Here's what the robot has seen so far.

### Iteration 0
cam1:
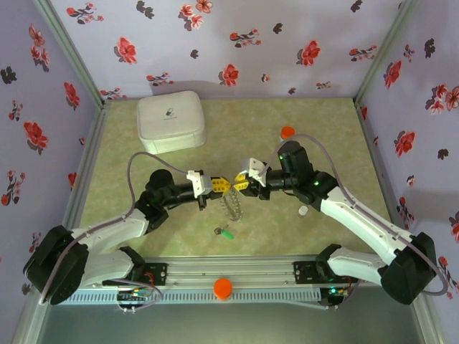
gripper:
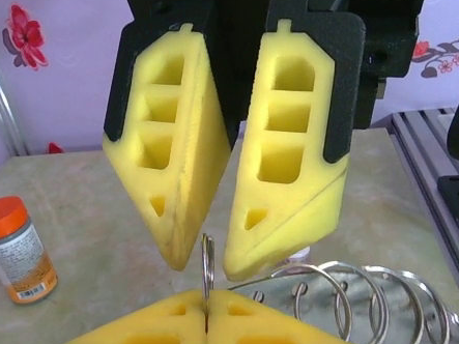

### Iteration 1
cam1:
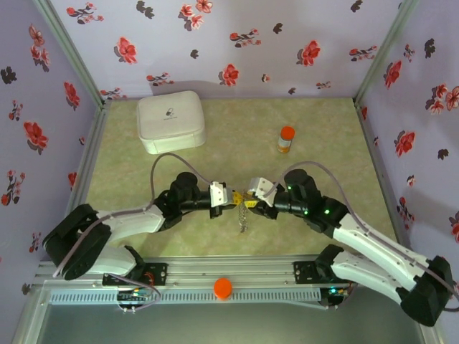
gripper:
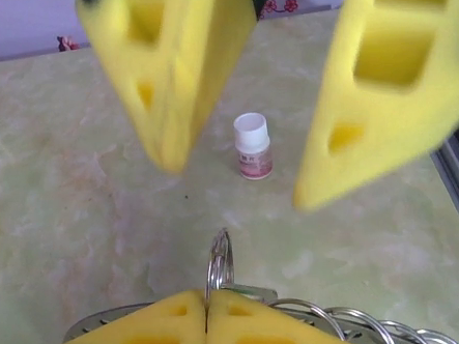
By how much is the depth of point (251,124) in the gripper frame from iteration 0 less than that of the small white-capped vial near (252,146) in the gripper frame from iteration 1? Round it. 22 centimeters

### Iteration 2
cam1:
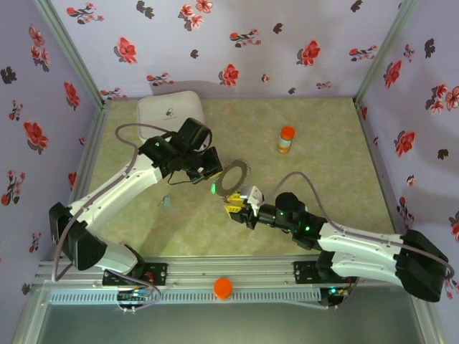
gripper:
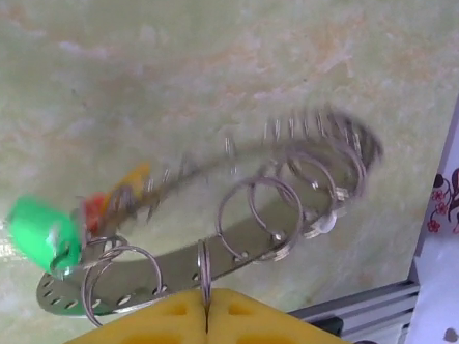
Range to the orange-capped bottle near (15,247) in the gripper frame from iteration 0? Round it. 39 centimeters
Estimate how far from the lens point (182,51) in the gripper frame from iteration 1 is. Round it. 8 centimeters
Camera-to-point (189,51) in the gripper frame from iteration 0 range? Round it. 11 centimeters
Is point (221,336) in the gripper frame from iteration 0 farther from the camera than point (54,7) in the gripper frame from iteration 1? no
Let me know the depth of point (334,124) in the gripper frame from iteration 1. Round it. 7 centimeters
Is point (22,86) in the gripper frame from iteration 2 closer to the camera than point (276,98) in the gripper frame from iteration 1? yes
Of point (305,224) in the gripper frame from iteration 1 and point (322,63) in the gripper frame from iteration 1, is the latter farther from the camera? yes
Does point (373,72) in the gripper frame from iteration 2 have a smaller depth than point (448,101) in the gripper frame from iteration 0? yes
